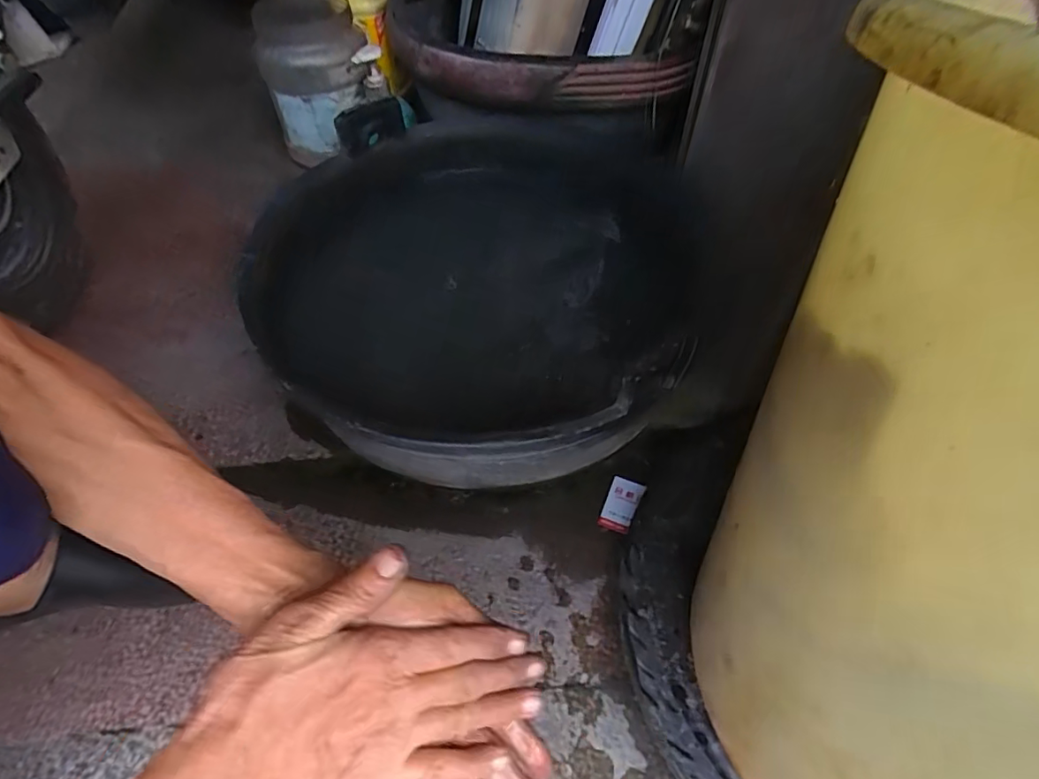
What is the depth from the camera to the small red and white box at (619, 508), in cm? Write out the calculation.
Opposite edges: (631, 480), (611, 530)
Physical size across the line of sight ≈ 4.8 cm
Size in the image = √((631 − 611)² + (530 − 480)²) = 54 px
Focal length ≈ 550 px
Distance from the camera = focal length × physical size / size in the image = 550 × 4.8 / 54 = 48.9 cm
